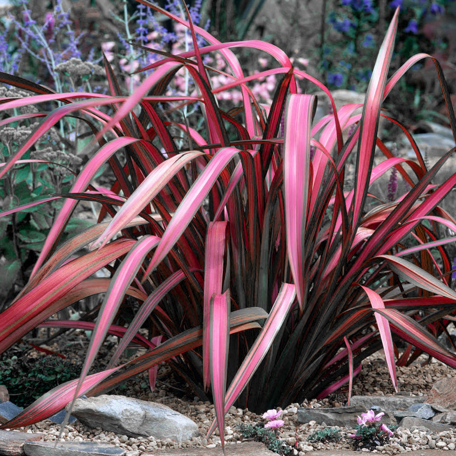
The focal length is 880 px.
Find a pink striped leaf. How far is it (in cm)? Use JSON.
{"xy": [372, 119], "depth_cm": 158.2}
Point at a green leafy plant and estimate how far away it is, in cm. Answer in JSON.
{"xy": [370, 431], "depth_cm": 155.8}
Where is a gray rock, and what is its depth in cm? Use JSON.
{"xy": [134, 417], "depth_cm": 160.1}
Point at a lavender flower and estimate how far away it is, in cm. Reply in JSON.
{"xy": [392, 185], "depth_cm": 233.7}
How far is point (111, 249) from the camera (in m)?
1.607
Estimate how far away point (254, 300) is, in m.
1.681
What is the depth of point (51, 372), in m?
1.920
